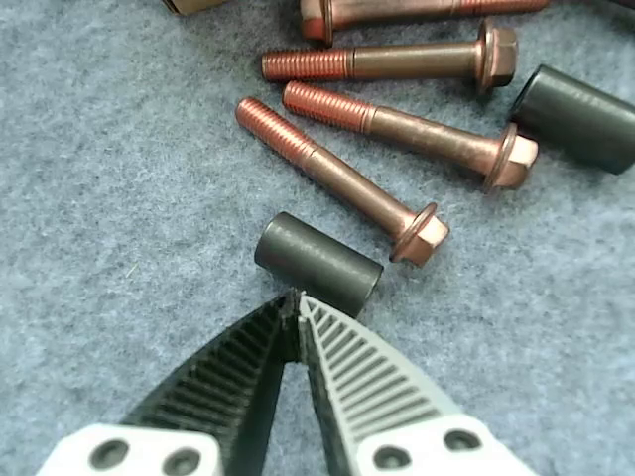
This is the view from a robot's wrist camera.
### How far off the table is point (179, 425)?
59 millimeters.

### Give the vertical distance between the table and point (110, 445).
69 millimeters.

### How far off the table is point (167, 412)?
57 millimeters.

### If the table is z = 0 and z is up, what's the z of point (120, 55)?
0 millimeters.

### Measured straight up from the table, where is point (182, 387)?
51 millimeters.

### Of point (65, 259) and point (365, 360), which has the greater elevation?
Point (365, 360).

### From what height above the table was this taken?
138 millimeters.

